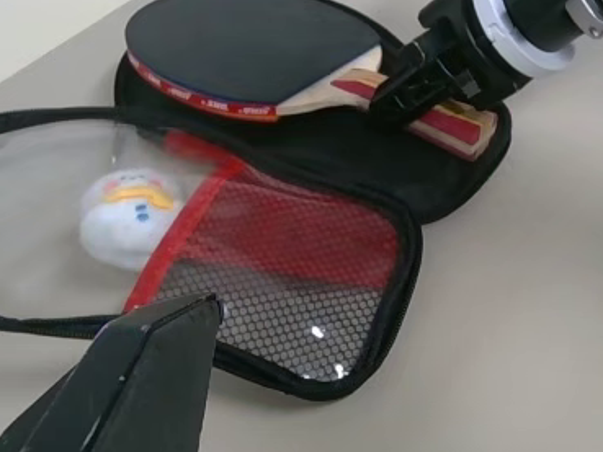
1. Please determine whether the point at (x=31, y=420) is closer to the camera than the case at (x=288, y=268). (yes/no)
Yes
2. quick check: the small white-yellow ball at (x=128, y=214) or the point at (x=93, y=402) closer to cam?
The point at (x=93, y=402)
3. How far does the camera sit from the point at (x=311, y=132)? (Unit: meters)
Approx. 0.37 meters
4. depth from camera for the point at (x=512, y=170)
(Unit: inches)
Approx. 13 inches
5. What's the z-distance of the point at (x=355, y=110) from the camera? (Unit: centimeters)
Approx. 38 centimeters
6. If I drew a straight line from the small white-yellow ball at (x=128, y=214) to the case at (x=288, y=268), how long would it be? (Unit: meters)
Approx. 0.09 meters
